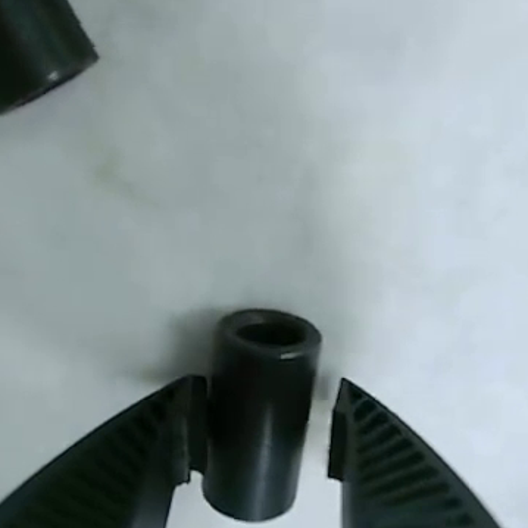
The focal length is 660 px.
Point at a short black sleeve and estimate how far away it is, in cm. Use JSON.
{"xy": [262, 380], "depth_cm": 12.4}
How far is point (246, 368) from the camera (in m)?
0.123
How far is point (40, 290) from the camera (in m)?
0.141
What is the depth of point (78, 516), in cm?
9.5
